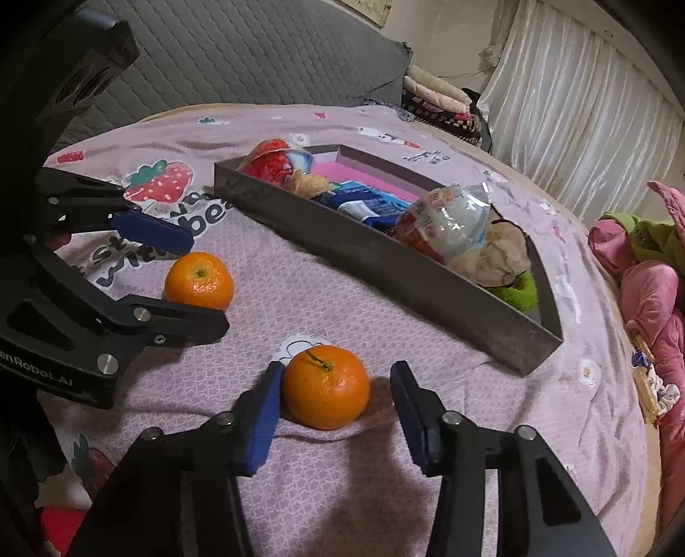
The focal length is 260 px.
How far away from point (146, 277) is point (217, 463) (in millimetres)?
133

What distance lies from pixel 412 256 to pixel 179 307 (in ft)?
0.406

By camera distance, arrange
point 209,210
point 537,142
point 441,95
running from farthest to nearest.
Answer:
1. point 537,142
2. point 441,95
3. point 209,210

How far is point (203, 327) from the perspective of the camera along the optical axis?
0.109m

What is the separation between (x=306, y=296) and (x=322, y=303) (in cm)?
1.1

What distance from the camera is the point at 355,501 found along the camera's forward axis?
83 millimetres

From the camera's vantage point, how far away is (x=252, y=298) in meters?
0.146

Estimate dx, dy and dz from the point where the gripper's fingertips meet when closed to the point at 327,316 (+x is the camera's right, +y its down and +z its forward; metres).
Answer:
(-0.008, -0.027, 0.018)

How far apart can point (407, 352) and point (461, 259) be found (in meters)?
0.063

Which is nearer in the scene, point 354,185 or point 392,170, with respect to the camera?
point 354,185

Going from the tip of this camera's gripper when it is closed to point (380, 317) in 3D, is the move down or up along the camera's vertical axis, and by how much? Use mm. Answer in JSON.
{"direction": "up", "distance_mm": 26}

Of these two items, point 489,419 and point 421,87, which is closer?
point 489,419

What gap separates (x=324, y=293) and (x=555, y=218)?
2.606 ft

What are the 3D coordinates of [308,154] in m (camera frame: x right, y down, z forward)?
(-0.029, -0.137, 0.220)

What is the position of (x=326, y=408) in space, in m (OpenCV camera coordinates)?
(-0.005, 0.042, 0.096)

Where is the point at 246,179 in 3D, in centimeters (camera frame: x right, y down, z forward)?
(-7.1, -9.2, 17.7)

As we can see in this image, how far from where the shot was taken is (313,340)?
0.449ft

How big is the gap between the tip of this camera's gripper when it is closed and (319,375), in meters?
0.032

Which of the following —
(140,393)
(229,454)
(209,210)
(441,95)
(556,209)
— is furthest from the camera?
(441,95)

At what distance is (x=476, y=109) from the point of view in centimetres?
166.1

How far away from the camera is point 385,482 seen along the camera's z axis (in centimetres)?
9.1

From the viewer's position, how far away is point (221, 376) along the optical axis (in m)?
0.110

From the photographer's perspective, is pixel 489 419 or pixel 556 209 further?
pixel 556 209

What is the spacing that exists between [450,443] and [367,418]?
0.050 metres

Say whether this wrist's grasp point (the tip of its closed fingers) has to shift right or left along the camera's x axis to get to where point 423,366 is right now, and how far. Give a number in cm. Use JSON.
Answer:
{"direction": "right", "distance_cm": 4.4}

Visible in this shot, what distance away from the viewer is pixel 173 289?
0.114 metres

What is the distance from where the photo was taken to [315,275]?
164 mm
